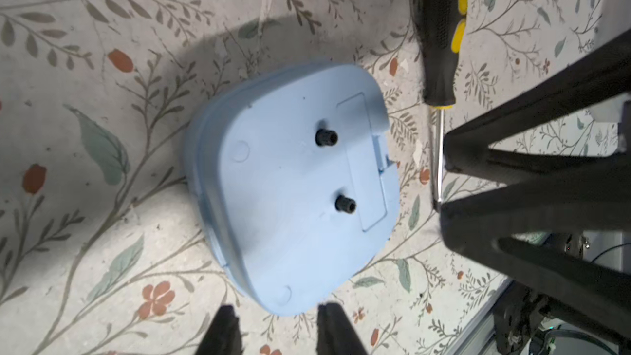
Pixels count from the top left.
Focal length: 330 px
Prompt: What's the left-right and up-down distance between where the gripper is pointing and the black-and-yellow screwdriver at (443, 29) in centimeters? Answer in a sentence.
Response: Move the gripper 10.3 centimetres to the right and 5.2 centimetres up.

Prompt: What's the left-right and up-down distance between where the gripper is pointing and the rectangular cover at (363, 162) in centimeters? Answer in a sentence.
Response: Move the gripper 3.9 centimetres to the right and 1.4 centimetres up.

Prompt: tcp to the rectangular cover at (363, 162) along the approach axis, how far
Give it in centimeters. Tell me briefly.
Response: Approximately 5.9 centimetres.

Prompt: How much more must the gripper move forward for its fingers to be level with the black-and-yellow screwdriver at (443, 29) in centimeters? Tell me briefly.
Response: 14.2 centimetres.

